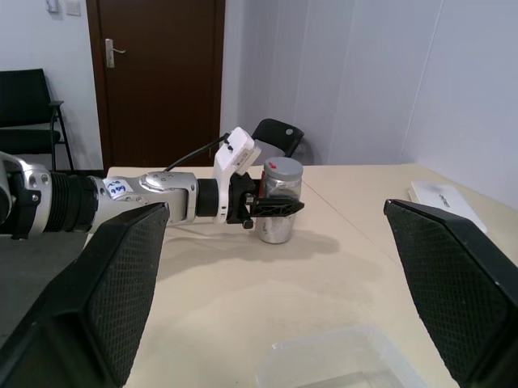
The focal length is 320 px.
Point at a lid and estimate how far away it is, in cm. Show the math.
Pixel: (283, 169)
Edges: (264, 168), (303, 168)
Apparent span = 303 - 264 = 39 px
True span: about 5.2 cm
Depth = focal length * true span / apparent span = 320 * 5.2 / 39 = 42.7 cm
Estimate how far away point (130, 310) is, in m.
0.070
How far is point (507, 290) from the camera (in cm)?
5.6
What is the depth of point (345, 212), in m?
0.571
